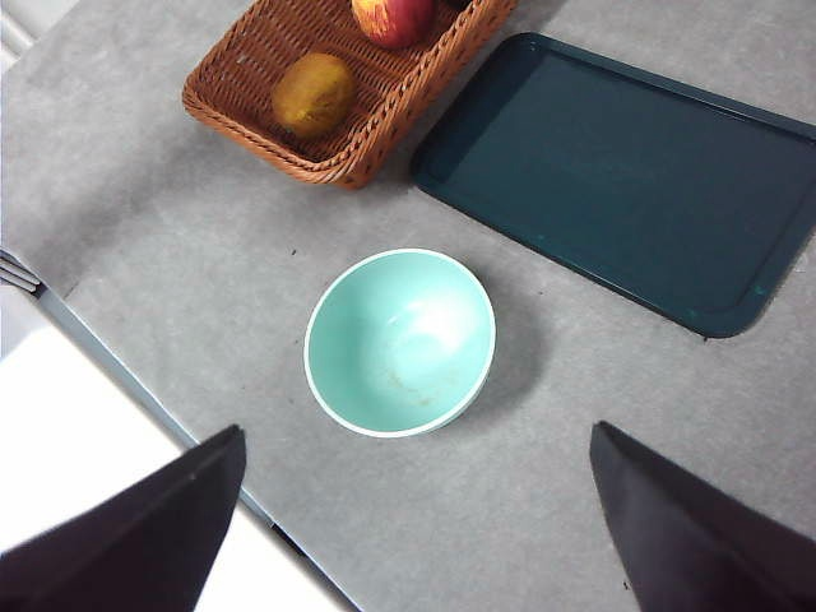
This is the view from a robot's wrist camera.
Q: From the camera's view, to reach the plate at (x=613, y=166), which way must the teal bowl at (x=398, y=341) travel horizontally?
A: Right.
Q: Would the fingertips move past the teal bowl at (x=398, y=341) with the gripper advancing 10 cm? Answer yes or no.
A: No.
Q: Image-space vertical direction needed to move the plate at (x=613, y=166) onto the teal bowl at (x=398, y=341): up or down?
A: Down.
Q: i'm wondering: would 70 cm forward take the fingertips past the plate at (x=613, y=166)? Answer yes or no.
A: Yes.
